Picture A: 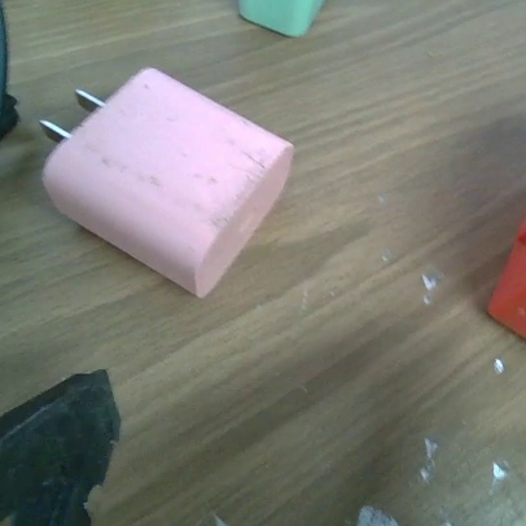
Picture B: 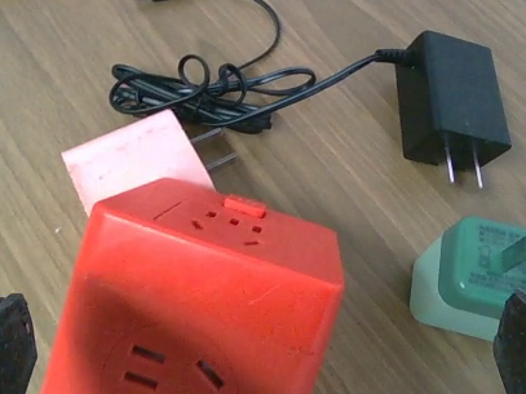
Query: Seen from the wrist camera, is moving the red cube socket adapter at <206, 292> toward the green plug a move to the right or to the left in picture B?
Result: right
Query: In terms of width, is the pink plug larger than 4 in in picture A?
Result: no
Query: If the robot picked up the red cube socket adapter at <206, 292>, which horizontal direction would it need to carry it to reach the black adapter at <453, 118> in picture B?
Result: right
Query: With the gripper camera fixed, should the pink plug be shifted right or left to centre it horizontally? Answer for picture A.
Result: right
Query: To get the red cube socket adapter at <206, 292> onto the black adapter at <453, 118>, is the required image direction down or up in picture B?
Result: up
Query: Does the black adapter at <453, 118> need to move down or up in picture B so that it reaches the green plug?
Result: down
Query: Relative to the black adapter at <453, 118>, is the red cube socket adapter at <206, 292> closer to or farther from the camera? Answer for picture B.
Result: closer
